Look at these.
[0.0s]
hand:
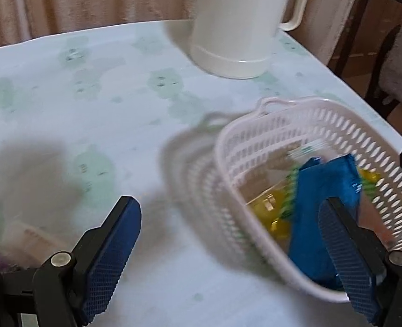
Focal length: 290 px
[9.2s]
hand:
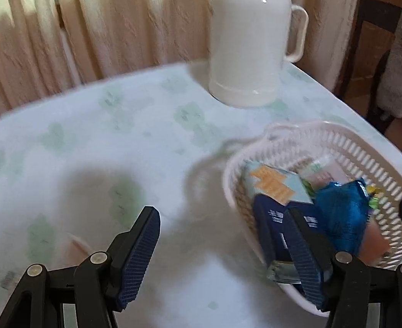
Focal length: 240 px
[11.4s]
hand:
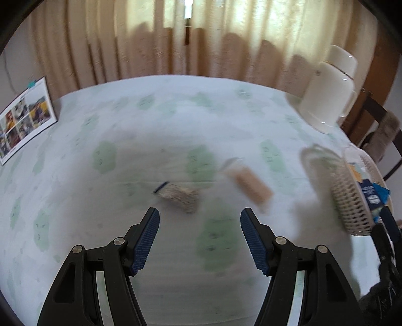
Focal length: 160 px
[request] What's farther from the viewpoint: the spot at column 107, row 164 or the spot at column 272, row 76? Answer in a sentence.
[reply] That would be the spot at column 272, row 76.
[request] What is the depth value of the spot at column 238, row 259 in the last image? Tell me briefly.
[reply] Looks like 14.3cm.
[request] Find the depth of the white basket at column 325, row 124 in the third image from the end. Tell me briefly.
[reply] 26.9cm, roughly.
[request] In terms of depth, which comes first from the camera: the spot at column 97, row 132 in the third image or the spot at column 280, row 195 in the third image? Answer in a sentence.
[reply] The spot at column 280, row 195 in the third image is in front.
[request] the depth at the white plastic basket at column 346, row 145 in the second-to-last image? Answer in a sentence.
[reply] The white plastic basket at column 346, row 145 in the second-to-last image sits about 22.1cm away.
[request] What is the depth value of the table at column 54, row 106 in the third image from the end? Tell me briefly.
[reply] Estimated at 30.6cm.
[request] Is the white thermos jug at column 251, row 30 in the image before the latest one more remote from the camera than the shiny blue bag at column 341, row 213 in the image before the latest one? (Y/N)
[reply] Y
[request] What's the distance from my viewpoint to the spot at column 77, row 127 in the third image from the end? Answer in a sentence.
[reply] It's 29.3cm away.
